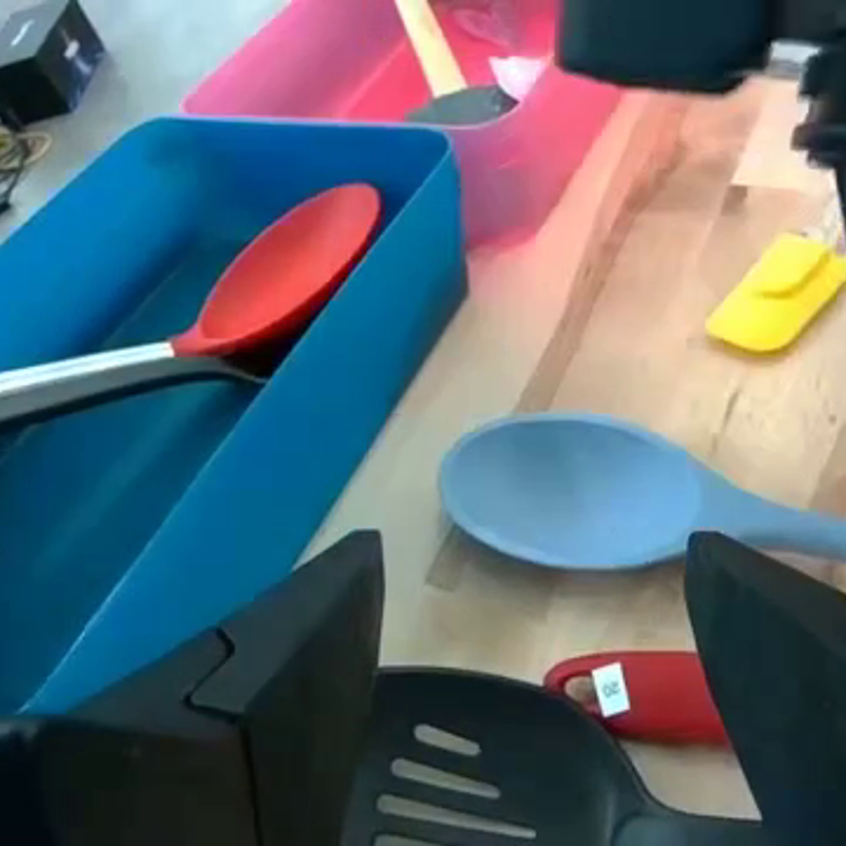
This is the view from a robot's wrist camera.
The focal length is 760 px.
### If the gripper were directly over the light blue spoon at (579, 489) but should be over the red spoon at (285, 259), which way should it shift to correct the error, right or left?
Left

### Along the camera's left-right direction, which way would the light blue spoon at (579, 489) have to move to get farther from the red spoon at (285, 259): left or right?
Right

